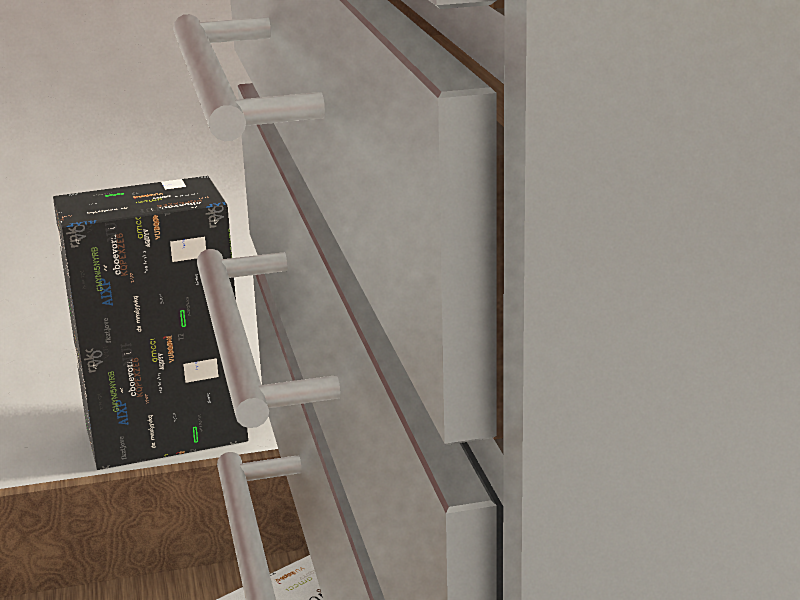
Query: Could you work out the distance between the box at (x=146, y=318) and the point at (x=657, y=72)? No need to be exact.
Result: About 634 mm apart.
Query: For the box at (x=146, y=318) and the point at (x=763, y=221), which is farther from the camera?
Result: The more distant is the box at (x=146, y=318).
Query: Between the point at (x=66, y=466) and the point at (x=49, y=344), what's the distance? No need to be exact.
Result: Just about 197 mm.
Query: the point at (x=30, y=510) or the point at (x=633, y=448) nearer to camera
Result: The point at (x=633, y=448) is nearer the lens.
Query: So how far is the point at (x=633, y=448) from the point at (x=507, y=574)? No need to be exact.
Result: Somewhere around 43 mm.
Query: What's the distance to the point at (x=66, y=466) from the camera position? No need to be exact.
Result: It's roughly 878 mm from the lens.
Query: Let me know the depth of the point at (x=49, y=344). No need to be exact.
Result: The point at (x=49, y=344) sits about 1051 mm away.
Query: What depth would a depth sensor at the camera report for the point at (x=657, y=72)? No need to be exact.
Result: Close to 246 mm.
